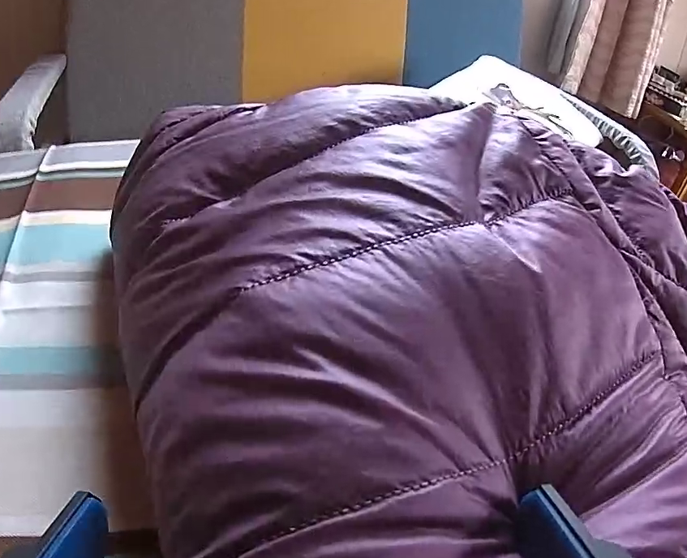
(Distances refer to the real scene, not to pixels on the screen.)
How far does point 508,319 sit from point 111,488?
14.9cm

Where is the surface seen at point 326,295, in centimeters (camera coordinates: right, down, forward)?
(-0.4, 0.4, 12.7)

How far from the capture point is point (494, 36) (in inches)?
47.77

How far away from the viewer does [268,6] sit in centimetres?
97.1

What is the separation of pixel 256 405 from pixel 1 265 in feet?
0.72

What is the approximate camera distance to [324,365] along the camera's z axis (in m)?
0.12

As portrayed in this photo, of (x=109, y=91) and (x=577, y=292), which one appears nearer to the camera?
(x=577, y=292)

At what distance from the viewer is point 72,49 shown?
2.782 ft

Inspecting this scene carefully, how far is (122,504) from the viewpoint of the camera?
6.10 inches

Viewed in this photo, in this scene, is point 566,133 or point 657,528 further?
point 566,133

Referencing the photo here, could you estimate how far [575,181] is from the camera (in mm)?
177

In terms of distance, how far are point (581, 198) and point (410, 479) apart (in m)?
0.13

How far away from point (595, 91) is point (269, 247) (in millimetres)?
1819

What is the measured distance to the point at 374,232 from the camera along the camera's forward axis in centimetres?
14.2

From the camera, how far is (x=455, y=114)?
0.20 m

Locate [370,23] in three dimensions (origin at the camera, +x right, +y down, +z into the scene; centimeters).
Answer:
(7.1, -61.0, 107.0)

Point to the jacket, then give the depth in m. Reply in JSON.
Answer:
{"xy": [391, 368], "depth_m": 0.116}

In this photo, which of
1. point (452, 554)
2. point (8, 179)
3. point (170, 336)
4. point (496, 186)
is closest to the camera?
point (452, 554)
